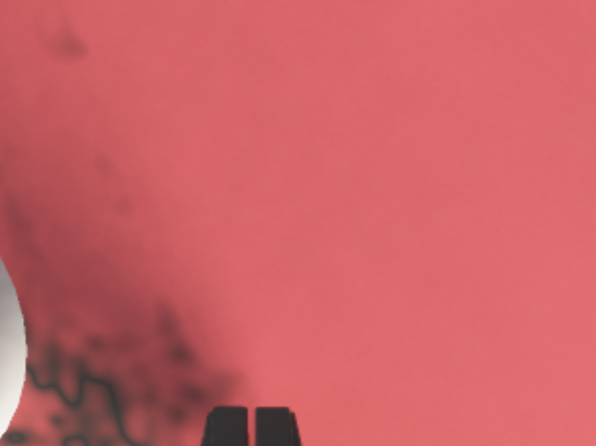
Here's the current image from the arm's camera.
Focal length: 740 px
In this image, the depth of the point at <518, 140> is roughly 11 cm.
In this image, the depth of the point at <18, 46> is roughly 12 cm.
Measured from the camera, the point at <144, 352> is 13 cm away.
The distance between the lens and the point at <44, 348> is 13 cm.
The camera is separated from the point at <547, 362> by 12 cm.
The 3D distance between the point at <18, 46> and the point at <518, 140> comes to 8 cm.
